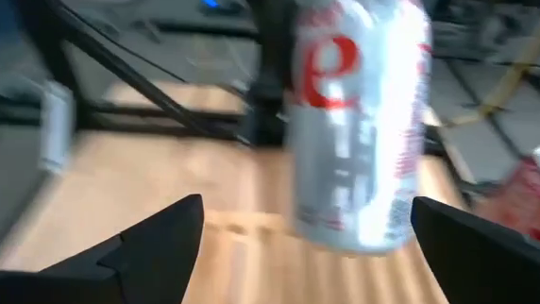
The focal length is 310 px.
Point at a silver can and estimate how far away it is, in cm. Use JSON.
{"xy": [362, 47], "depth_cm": 13.1}
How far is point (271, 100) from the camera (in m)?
0.542
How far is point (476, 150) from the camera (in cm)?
197.8
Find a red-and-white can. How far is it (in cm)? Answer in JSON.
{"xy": [535, 205], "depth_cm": 22.1}
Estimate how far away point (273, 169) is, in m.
0.580
